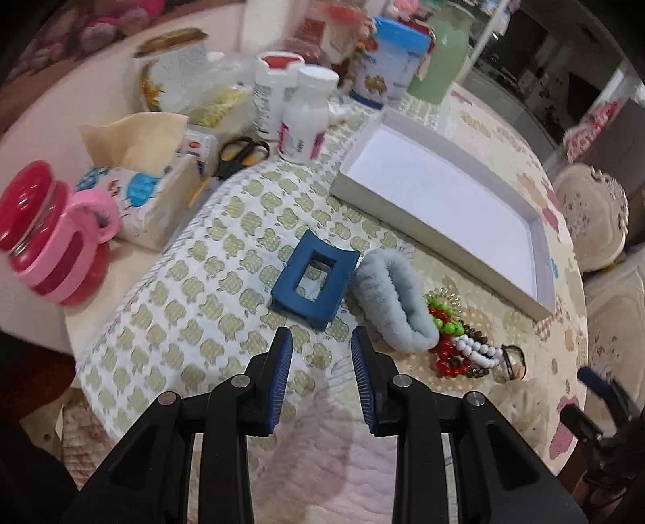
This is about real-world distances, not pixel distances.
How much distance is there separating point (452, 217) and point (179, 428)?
32.6 cm

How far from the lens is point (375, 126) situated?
314 millimetres

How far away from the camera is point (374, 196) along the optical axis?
22.3 cm

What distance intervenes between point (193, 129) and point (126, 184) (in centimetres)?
9.1

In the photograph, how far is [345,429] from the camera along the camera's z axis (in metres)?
0.161

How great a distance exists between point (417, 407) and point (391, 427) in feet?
0.035

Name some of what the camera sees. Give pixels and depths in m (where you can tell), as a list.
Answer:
- pink lidded cup (53, 238)
- grey fluffy scrunchie (397, 300): 0.167 m
- tissue pack (149, 202): 0.161 m
- shallow white box (444, 194): 0.294 m
- cream gauzy scrunchie (520, 403)

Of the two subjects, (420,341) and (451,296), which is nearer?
(420,341)

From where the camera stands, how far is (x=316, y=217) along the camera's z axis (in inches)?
9.10

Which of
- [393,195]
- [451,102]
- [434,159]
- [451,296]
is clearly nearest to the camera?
[451,296]

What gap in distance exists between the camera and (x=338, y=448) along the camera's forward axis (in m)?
0.153

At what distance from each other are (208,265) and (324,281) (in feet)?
0.325

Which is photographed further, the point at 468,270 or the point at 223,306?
the point at 468,270

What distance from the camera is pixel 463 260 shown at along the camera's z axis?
0.761ft

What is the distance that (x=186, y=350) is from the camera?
0.160 m

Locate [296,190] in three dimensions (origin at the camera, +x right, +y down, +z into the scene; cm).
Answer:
(-2.6, -7.8, 23.0)

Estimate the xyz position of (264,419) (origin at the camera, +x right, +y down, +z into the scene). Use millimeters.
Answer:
(-18, 45, 65)

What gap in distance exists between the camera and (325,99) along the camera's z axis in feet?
0.658
